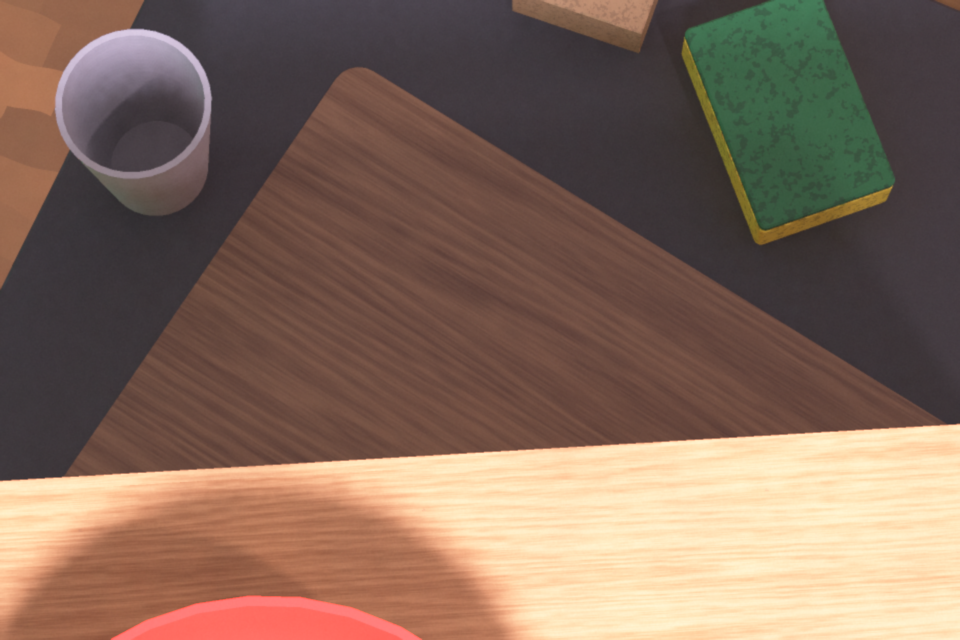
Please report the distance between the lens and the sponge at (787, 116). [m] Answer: It's roughly 1.49 m from the lens.
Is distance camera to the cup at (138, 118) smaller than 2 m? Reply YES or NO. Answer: YES
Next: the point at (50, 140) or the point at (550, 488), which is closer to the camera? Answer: The nearer one is the point at (550, 488).
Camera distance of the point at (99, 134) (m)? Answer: Close to 1.49 m.
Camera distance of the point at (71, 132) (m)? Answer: 1.43 m, roughly.
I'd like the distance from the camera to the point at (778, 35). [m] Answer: The depth is 1.50 m.
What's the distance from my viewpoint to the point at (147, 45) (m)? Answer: Depth: 1.43 m.
